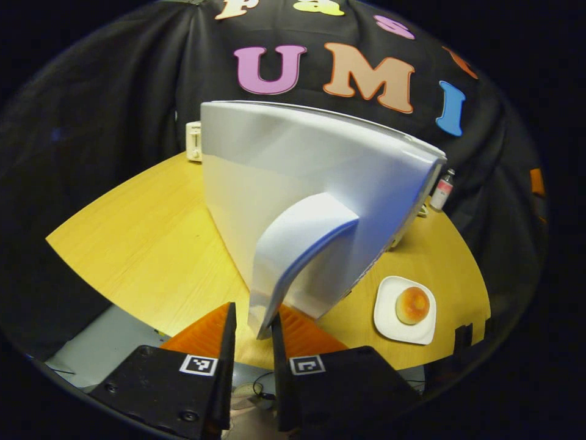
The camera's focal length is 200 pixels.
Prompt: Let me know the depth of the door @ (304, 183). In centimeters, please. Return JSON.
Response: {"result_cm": 10.1}

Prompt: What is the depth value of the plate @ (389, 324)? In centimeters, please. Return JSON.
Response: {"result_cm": 23.6}

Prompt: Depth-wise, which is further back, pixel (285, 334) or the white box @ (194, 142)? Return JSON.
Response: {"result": "white box @ (194, 142)"}

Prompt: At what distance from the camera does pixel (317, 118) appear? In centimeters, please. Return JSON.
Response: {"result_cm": 8.2}

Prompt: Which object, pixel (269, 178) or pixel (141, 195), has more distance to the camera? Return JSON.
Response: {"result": "pixel (141, 195)"}

